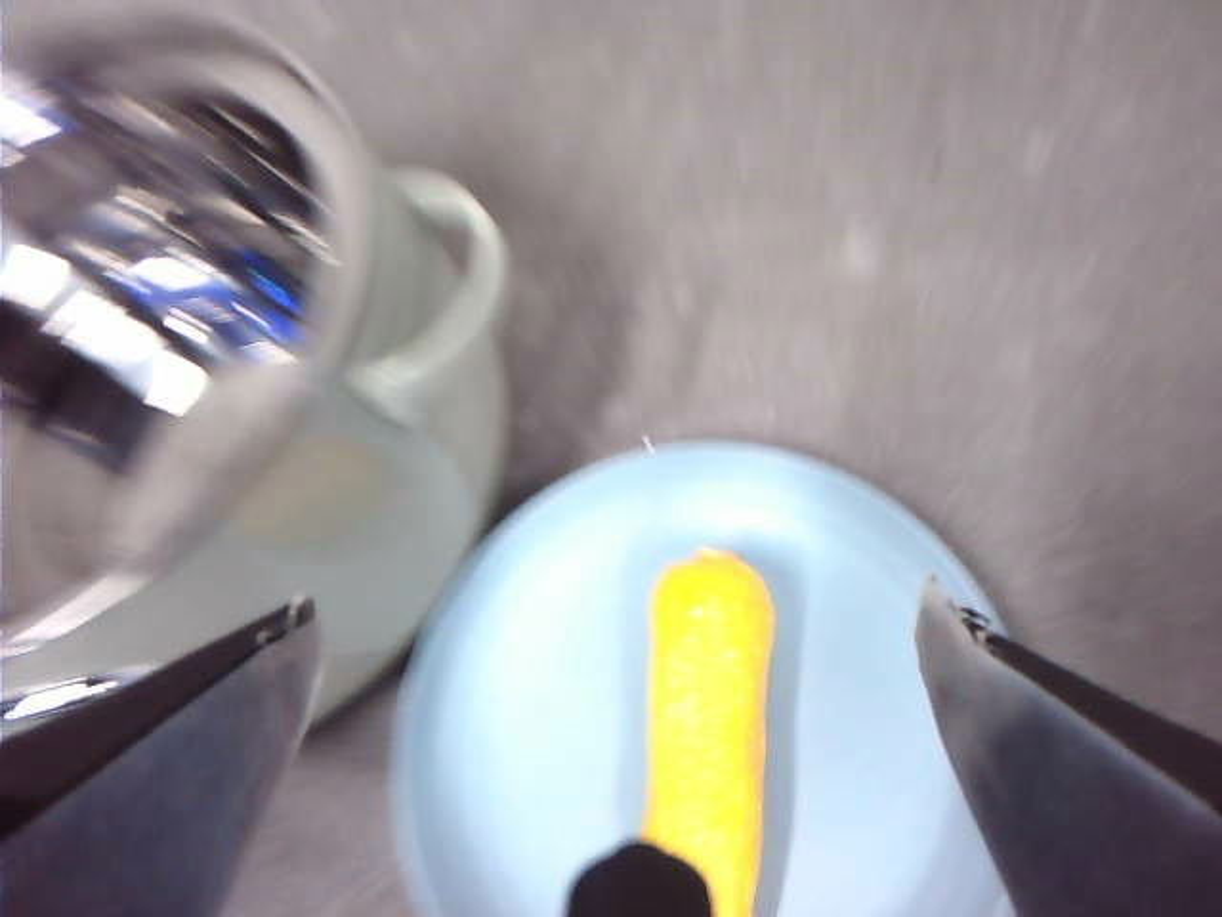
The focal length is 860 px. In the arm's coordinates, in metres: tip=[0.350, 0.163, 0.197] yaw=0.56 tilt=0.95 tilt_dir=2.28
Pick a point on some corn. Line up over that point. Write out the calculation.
Corn: pixel (711, 709)
Where the gripper would land: (716, 798)
Offset right in the image ≈ 0.000 m
Offset up in the image ≈ 0.023 m
Image right, in the arm's axes = (cos(yaw), sin(yaw)) = (cos(0.56), sin(0.56)) = (0.847, 0.531)
Image up, in the arm's axes = (-sin(yaw), cos(yaw)) = (-0.531, 0.847)
Move = offset right × image right + offset up × image up = 0.000 × (0.847, 0.531) + 0.023 × (-0.531, 0.847) = (-0.012, 0.019) m
Target = tip + move = (0.350, 0.163) + (-0.012, 0.019) = (0.338, 0.182) m
Length of the move = √((-0.012)² + 0.019²) = 0.022 m
Lined up before the move (within 0.02 m)? 0.022 ≥ 0.02, so no
